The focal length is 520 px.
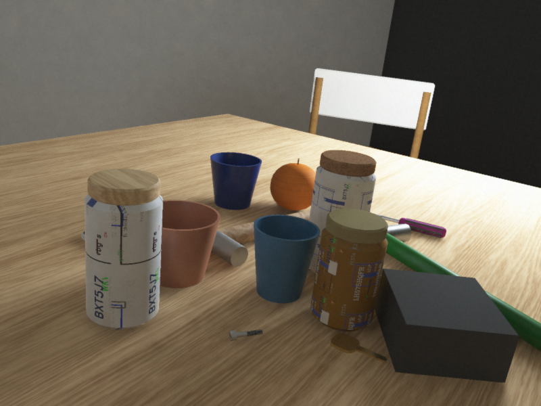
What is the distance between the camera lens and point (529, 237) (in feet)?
2.786

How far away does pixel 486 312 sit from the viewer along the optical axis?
1.619ft

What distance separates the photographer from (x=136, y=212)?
45.0cm

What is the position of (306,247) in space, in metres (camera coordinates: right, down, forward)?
(0.038, 0.047, 0.543)

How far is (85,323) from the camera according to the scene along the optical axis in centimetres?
49.4

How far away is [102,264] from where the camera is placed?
0.463 meters

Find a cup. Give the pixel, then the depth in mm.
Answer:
(234, 178), 794 mm

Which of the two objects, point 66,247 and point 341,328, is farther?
point 66,247

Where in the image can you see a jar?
(349, 268)

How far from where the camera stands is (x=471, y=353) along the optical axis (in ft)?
1.530

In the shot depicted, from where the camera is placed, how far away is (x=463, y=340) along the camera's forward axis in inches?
18.19

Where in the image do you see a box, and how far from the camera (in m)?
(443, 327), 0.460 m

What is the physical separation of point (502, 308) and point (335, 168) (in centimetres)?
23.7

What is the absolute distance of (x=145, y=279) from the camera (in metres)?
0.480

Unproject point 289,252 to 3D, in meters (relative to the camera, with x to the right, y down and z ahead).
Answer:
(0.019, 0.052, 0.537)

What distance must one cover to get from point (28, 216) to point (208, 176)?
343 millimetres

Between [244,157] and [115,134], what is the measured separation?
0.465 m

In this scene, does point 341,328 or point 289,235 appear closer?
point 341,328

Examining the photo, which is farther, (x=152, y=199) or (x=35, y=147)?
(x=35, y=147)

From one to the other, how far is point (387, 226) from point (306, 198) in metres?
0.312
